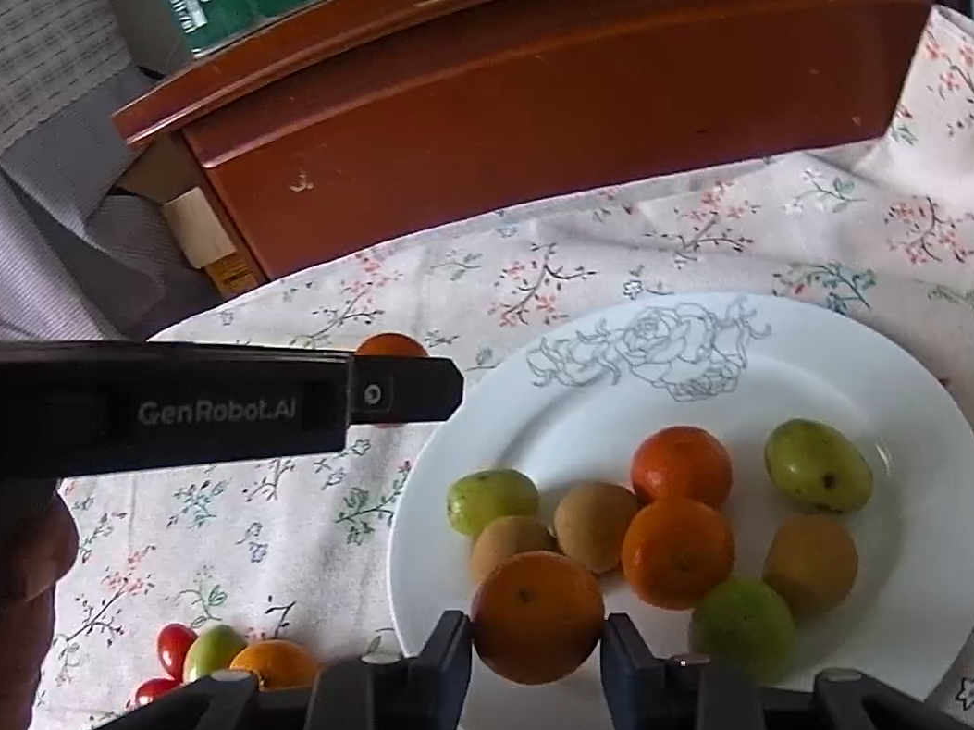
(1) To end up at the orange fruit near (x=538, y=611), does the kiwi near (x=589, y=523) have to move farther from the camera or closer to it?
Solution: closer
(2) Is the orange fruit near (x=538, y=611) farther from the camera or closer to it than the large orange near (x=677, y=460)?
Solution: closer
(3) Toward the orange fruit near (x=538, y=611), does the white round plate near (x=564, y=414) need to move up or down in the image?
Solution: down
(4) Is a gripper opening of 2.1 in wide enough to fit around the orange fruit near (x=538, y=611)?
Solution: yes
(5) Seen from the camera, does the white round plate near (x=564, y=414) have to move closer or farther to get over to the orange fruit near (x=538, y=611)?
Solution: closer
(6) Which direction on screen, down or up, brings the orange fruit near (x=538, y=611) to the large orange near (x=677, y=460)?
Solution: up
